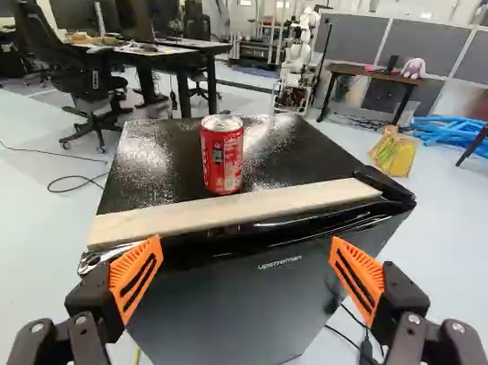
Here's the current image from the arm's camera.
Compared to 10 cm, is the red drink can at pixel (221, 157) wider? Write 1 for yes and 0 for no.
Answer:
0
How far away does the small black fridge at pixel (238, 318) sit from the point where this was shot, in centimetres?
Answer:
~40.6 cm
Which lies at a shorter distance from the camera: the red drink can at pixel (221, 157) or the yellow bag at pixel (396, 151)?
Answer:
the red drink can
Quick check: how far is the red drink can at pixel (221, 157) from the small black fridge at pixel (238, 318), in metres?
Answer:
~0.307 m
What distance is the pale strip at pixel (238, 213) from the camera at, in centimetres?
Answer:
~30.1 cm
